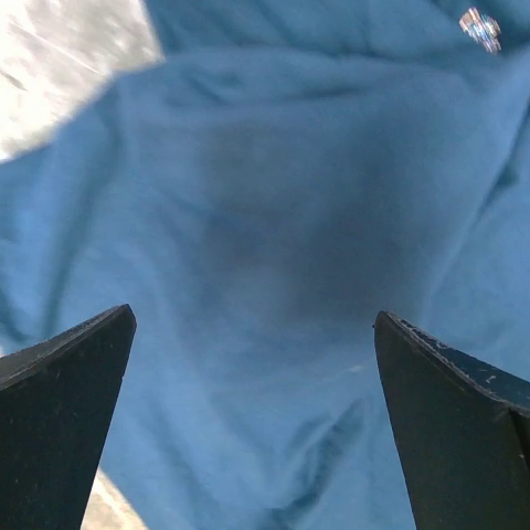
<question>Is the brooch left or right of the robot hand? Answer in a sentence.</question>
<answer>From the hand's current position, the brooch is to the right.</answer>
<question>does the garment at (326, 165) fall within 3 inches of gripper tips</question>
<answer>No.</answer>
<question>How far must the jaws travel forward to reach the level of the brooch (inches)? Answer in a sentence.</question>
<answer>Counting only the direction the gripper points, the brooch is ahead of the jaw tips by 5.7 inches.</answer>
